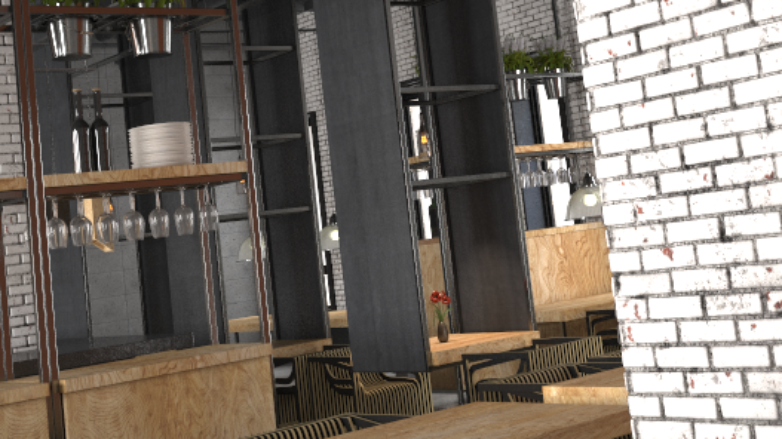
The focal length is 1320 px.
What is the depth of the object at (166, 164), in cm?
724.8
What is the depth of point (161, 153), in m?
7.239
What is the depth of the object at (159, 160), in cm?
725.1
